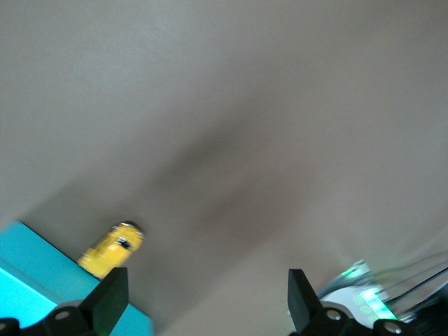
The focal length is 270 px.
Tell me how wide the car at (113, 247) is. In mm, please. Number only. 48
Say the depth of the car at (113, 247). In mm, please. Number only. 409
